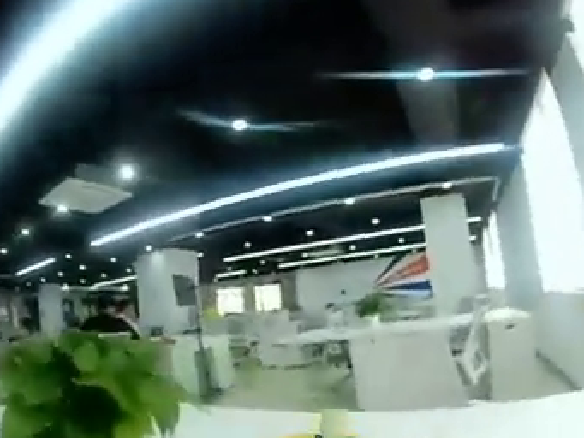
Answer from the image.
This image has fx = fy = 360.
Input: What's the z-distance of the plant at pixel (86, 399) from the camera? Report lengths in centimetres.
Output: Estimated at 40.9 cm.
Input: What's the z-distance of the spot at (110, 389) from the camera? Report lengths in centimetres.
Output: Estimated at 42.2 cm.
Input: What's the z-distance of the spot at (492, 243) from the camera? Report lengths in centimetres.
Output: Estimated at 476.3 cm.
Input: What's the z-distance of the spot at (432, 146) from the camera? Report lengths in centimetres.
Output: Estimated at 398.4 cm.
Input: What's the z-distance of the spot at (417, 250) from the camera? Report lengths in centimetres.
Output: Estimated at 468.6 cm.
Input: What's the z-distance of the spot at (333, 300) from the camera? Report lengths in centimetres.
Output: Estimated at 469.3 cm.
